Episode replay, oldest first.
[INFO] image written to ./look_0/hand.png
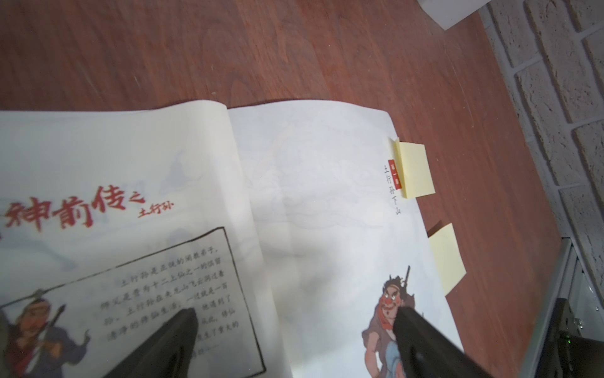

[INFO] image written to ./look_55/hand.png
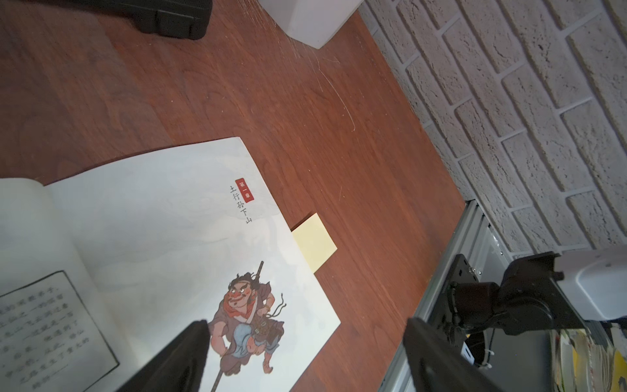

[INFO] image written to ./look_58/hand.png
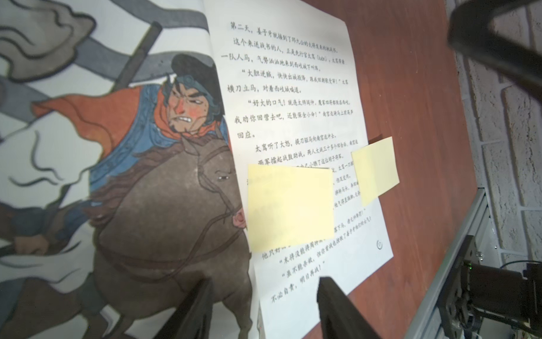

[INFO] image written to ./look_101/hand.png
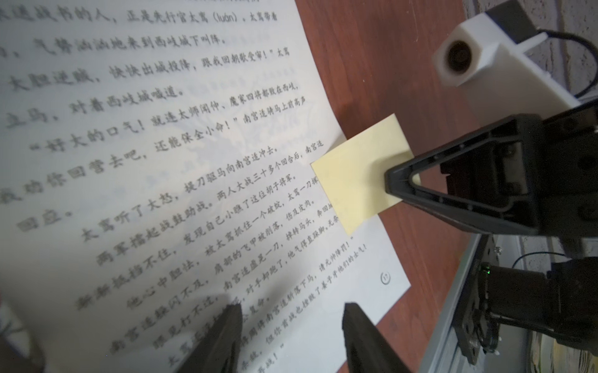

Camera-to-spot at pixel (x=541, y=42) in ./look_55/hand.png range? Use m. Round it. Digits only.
0.39
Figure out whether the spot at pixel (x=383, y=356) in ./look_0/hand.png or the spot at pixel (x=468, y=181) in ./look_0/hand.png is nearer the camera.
spot at pixel (x=383, y=356) in ./look_0/hand.png
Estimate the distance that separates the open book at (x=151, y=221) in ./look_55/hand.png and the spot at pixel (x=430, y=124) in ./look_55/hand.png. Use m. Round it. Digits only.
0.60
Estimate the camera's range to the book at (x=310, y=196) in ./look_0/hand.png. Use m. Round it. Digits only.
0.14
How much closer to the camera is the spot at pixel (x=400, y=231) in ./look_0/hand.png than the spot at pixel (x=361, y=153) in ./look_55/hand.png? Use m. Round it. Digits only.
0.19
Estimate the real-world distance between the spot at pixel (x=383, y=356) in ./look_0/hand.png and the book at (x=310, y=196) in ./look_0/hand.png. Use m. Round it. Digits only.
0.11
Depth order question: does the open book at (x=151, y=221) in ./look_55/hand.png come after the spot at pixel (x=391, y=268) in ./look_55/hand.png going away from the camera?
No
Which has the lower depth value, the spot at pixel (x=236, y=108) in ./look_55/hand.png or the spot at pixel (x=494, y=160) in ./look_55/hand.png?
spot at pixel (x=236, y=108) in ./look_55/hand.png
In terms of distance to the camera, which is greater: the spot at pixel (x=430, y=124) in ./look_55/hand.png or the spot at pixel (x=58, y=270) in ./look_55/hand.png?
spot at pixel (x=430, y=124) in ./look_55/hand.png
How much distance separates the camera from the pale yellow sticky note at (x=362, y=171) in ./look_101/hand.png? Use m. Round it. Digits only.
0.15
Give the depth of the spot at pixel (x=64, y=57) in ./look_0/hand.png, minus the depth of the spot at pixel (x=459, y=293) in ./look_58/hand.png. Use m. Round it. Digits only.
-0.21
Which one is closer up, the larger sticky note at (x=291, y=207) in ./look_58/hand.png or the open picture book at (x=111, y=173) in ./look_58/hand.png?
open picture book
